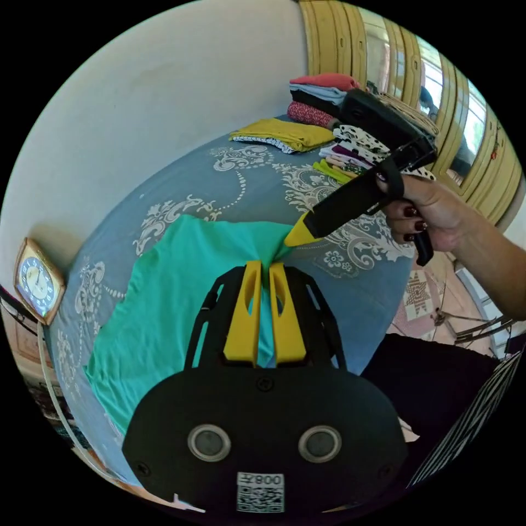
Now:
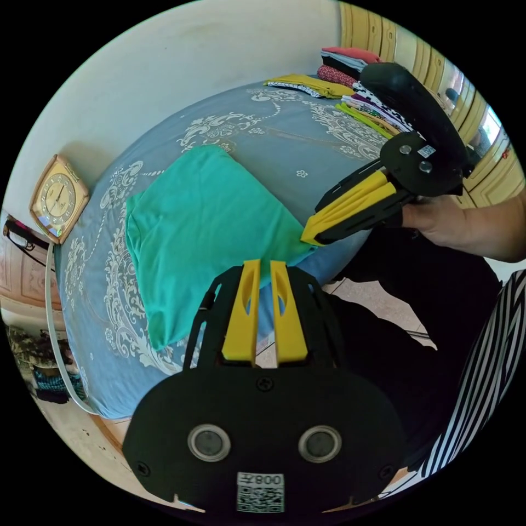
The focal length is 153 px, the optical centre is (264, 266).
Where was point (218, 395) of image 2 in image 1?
on the gripper
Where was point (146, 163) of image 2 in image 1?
[107, 270]
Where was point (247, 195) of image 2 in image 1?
hidden
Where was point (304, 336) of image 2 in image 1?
on the gripper
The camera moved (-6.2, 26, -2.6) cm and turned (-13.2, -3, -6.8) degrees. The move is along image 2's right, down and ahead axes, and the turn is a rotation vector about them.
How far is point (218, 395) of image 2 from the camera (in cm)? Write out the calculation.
Same point in image 1: it moves with the camera, so can't triangulate
Depth ≈ 4.2 cm
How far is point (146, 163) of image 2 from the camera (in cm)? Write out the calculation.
Same point in image 1: (107, 270)
Lens distortion: too large to triangulate
Depth ≈ 39.7 cm
